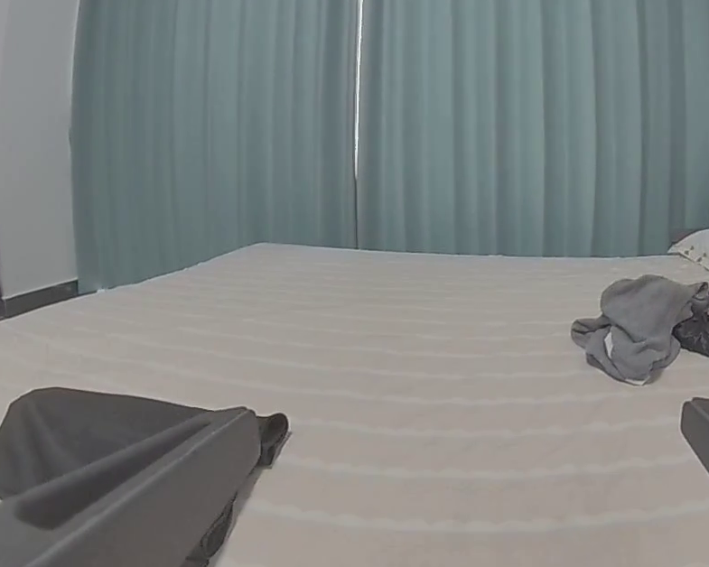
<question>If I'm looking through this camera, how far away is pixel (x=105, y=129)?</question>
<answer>231.2 cm</answer>
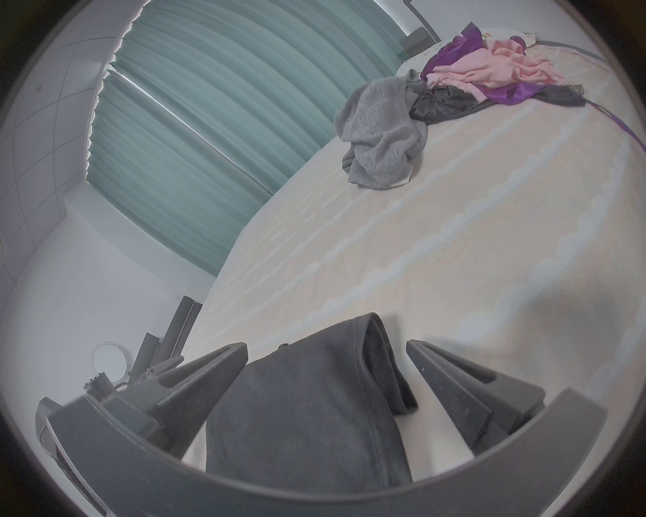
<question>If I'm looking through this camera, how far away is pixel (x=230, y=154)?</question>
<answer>123.9 cm</answer>
